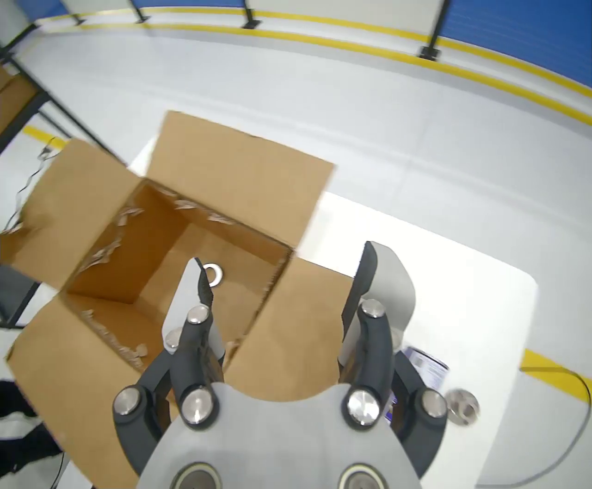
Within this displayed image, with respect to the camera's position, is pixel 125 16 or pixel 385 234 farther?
pixel 125 16

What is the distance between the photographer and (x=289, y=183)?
0.301 metres

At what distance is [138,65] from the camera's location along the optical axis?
1812mm

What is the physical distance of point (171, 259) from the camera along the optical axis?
0.490 meters

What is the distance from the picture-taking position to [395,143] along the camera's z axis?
1.259m

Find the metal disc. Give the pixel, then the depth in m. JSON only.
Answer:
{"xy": [463, 408], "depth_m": 0.334}

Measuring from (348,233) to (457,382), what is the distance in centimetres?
30.9

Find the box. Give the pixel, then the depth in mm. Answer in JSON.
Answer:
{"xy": [115, 195], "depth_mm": 362}

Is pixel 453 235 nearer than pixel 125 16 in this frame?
Yes

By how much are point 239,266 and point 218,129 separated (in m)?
0.260

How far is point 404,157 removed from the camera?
1216 mm

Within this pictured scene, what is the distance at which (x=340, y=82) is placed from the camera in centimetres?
148.8

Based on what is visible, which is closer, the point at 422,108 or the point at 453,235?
the point at 453,235

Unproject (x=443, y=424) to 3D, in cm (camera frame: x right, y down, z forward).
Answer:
(4.8, 5.8, 6.9)

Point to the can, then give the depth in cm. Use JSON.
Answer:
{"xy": [428, 364], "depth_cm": 31.9}

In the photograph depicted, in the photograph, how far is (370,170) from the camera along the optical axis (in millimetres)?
1208

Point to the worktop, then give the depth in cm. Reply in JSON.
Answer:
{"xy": [463, 287], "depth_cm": 40.1}

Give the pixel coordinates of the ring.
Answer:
[213,273]

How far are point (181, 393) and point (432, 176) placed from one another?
4.535 feet

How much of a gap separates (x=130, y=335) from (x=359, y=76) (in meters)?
1.883

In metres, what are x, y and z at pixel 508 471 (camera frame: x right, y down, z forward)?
(0.755, 0.793, 0.685)

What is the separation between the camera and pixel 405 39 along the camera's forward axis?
1557 millimetres
